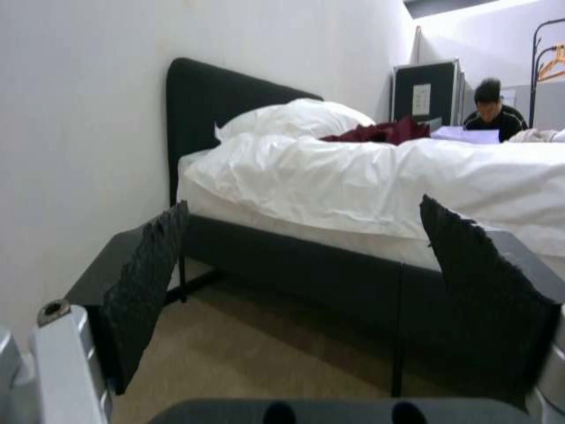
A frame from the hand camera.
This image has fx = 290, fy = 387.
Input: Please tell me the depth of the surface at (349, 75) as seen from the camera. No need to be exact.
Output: ~273 centimeters.
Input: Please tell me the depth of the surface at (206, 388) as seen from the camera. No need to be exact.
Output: ~85 centimeters.
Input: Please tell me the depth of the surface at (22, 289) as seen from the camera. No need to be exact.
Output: ~86 centimeters.
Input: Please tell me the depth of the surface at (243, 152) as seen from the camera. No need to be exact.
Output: ~102 centimeters.
